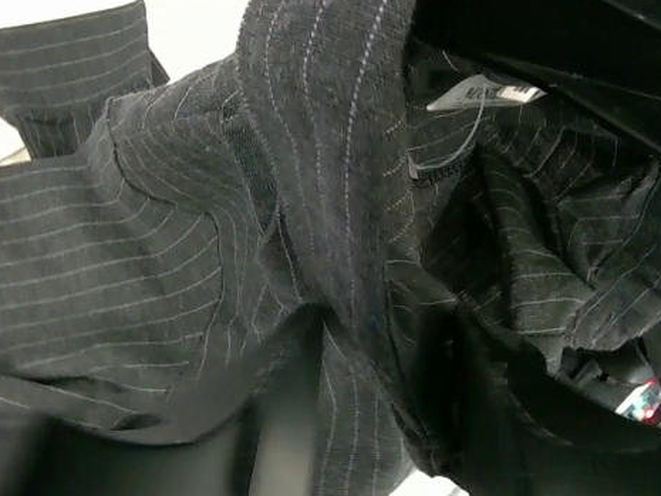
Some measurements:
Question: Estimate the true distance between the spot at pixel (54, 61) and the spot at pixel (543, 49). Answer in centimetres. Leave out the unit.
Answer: 32

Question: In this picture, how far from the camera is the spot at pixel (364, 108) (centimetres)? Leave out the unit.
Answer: 9

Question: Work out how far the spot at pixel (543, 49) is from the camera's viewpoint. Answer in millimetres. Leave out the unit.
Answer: 100

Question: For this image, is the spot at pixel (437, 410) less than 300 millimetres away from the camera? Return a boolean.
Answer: true

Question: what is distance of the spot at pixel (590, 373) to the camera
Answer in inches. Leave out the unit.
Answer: 15

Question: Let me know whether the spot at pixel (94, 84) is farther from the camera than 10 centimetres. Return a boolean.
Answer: true

